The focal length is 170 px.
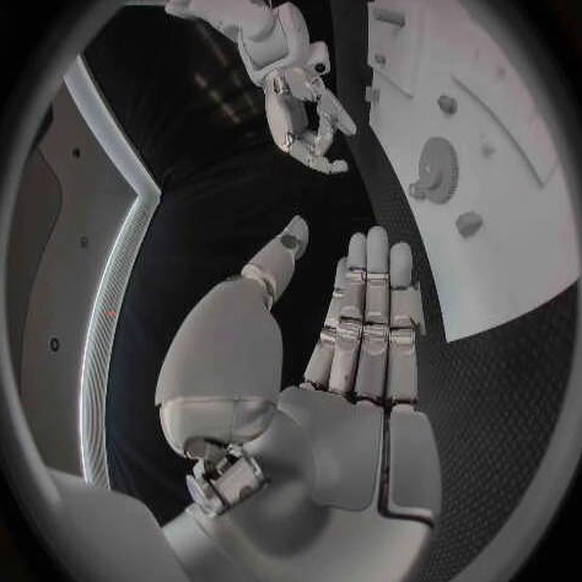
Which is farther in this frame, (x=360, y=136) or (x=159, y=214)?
(x=159, y=214)

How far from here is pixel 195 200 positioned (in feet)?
3.64

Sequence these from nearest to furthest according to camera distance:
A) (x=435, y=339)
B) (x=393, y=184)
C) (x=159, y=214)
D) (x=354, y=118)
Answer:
(x=435, y=339), (x=393, y=184), (x=354, y=118), (x=159, y=214)

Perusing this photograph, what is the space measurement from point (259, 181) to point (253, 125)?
19.85 inches

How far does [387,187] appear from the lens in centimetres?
29.2

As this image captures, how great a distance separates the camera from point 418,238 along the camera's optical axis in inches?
8.13

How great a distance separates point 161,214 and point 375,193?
1.81m

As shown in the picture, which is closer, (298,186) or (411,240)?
(411,240)

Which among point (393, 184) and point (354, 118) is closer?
point (393, 184)

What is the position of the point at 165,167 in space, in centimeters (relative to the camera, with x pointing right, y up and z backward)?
(-121.2, 94.4, -116.3)

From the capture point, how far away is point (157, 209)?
1.38 metres

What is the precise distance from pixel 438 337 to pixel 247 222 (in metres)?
0.85

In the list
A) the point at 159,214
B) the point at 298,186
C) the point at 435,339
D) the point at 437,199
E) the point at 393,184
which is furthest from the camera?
the point at 159,214

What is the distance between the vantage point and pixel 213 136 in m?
1.05

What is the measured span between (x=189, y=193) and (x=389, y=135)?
1.51m

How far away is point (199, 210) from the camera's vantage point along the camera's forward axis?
3.409 ft

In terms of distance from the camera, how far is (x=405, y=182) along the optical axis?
208mm

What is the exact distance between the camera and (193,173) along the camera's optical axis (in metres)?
1.29

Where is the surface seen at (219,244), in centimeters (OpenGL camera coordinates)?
(-38.8, 19.9, -84.2)

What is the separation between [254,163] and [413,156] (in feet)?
3.49

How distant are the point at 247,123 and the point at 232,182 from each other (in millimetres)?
425

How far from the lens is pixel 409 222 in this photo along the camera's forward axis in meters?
0.23

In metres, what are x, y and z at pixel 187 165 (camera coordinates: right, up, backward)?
(-0.965, 0.931, -1.204)
